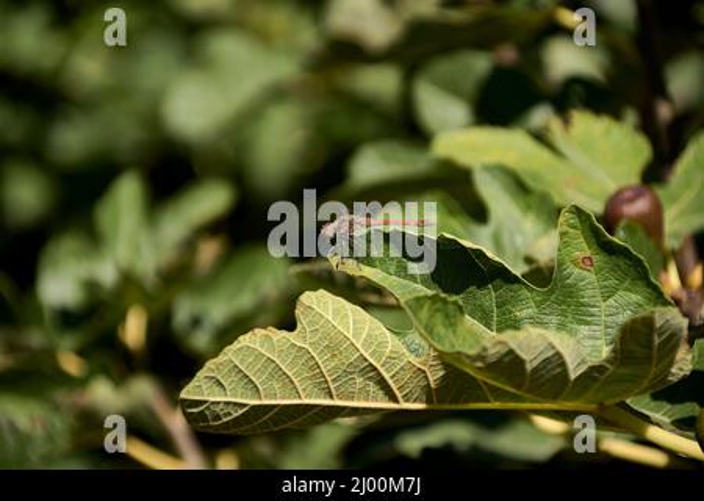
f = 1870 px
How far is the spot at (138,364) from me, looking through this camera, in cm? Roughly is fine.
~98 cm.
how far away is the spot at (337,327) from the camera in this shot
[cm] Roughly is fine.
~64 cm.
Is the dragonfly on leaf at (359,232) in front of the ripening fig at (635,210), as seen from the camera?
Yes.
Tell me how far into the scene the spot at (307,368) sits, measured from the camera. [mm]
~637 mm.
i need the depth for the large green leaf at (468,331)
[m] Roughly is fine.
~0.60 m.
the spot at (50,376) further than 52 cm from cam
Yes.
